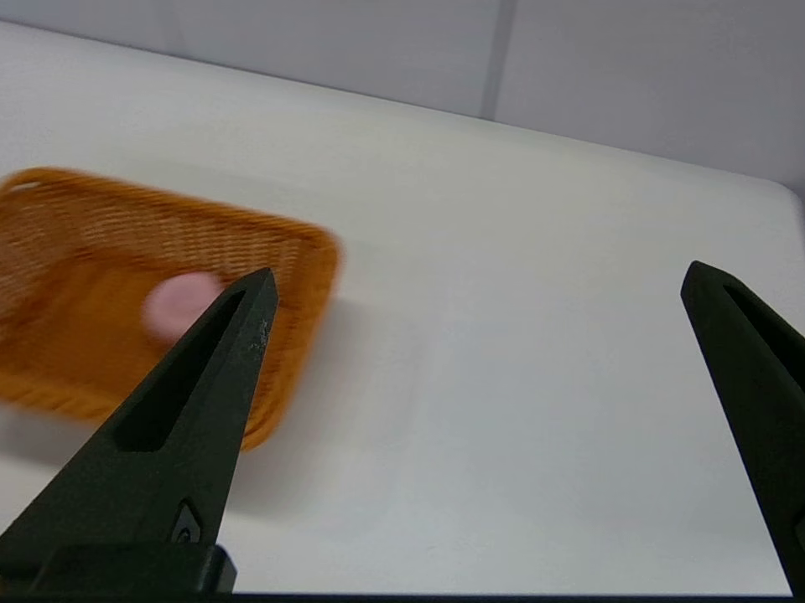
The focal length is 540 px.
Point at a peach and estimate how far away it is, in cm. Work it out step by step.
Location: (177, 303)
Endpoints: (149, 331), (204, 272)
Size in the image = sqrt((204 - 149)**2 + (331 - 272)**2) = 81 px
True size ~ 6.2 cm
Depth = focal length * true size / size in the image = 540 * 6.2 / 81 = 41.3 cm
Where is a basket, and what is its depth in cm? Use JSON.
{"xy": [17, 250], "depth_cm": 43.3}
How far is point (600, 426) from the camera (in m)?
0.43
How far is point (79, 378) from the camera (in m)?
0.41
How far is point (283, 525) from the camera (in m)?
0.36
